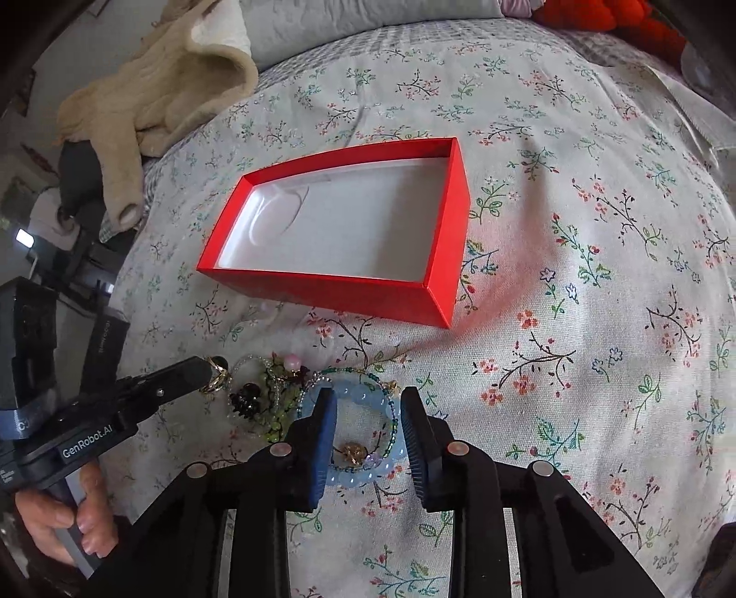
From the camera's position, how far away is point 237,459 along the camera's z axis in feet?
0.578

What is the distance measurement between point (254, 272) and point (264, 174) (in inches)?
4.03

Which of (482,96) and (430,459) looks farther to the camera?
(482,96)

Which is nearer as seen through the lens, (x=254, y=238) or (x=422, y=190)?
(x=422, y=190)

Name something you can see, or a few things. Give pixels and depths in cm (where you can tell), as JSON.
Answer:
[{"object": "red open box", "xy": [322, 290]}, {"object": "light blue bead bracelet", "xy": [354, 479]}, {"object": "gold ring", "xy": [219, 375]}, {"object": "pink bead", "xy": [293, 359], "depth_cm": 17.9}, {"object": "beige knitted garment", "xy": [152, 88]}, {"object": "green bead bracelet", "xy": [276, 414]}]

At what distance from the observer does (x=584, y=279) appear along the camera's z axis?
0.132m

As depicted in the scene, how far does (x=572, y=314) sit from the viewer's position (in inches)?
5.07

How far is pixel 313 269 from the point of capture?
0.162m

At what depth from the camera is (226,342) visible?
0.217 meters

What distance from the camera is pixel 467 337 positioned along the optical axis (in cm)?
14.4

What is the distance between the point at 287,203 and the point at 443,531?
0.787ft

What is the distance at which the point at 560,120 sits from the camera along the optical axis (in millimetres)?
181

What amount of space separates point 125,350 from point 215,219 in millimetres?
234

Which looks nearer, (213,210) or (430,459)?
(430,459)

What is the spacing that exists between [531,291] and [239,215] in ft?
0.721

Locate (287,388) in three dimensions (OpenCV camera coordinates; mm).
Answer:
(-54, 43, 179)

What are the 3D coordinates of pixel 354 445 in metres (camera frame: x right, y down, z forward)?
(-0.009, 0.071, 0.154)

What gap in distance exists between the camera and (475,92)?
0.226 metres
